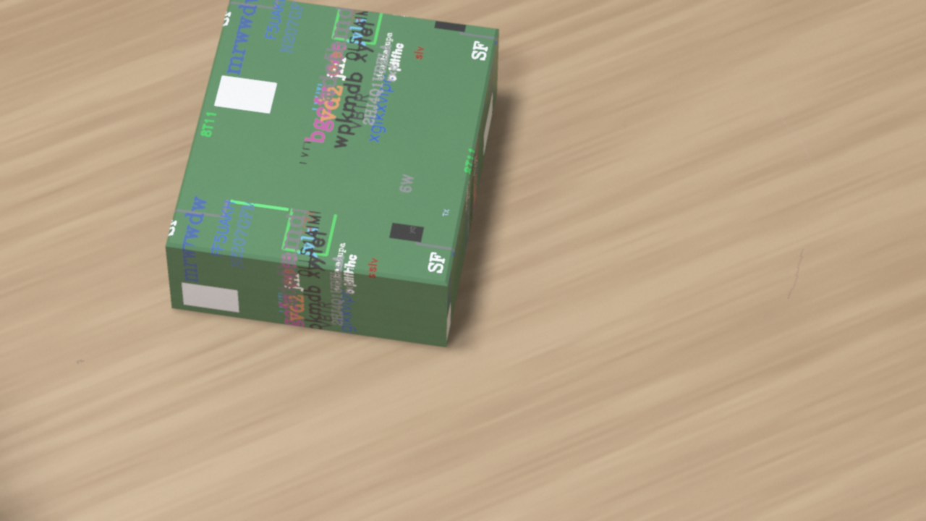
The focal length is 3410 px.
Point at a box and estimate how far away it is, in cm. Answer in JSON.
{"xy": [335, 170], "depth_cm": 86.5}
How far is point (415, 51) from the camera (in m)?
0.887
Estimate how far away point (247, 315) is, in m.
0.871
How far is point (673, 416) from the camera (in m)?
0.859
